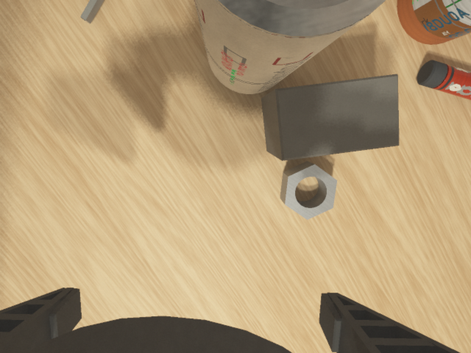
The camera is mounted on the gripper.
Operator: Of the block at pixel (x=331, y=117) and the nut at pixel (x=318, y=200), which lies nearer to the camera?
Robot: The block is nearer the lens.
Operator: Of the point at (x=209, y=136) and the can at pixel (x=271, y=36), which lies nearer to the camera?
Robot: The can at pixel (x=271, y=36) is nearer the lens.
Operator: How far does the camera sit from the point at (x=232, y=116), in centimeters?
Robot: The camera is 19.3 cm from the point at (x=232, y=116).
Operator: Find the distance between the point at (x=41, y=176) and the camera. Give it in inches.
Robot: It's about 7.7 in away.
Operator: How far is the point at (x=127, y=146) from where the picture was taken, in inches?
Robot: Approximately 7.6 in.
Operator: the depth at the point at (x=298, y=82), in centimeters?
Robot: Somewhere near 19.1 cm.
